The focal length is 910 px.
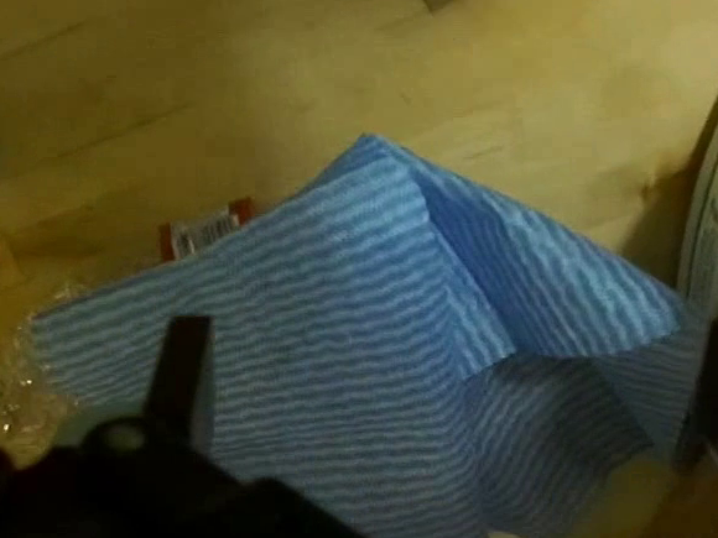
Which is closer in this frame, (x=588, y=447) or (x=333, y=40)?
(x=333, y=40)

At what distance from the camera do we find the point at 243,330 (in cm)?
35.1

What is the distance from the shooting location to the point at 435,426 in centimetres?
38.2

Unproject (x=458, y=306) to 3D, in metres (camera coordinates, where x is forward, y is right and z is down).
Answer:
(0.385, 0.041, 0.015)

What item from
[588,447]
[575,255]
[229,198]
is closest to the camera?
[575,255]

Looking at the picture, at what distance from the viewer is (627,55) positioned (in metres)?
0.390

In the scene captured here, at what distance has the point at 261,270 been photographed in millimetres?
333

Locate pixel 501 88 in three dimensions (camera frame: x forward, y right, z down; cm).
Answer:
(39.1, 6.0, -7.7)

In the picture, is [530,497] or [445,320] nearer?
[445,320]

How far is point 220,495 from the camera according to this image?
0.317 ft

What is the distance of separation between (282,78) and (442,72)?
6.7 cm

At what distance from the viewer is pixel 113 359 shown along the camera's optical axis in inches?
13.79

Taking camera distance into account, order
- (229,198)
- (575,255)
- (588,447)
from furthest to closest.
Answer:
1. (588,447)
2. (229,198)
3. (575,255)

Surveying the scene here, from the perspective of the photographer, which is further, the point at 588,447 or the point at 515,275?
the point at 588,447

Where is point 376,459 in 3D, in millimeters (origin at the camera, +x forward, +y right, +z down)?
(389, 7, 81)

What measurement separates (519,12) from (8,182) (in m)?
0.229

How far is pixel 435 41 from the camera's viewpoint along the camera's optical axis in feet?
1.248

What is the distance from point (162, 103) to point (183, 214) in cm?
5.1

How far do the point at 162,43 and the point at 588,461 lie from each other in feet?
0.937

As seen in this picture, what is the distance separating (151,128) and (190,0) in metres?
0.056

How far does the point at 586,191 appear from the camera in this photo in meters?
0.412

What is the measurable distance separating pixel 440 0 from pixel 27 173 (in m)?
0.190

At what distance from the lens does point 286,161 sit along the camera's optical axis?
1.292 feet
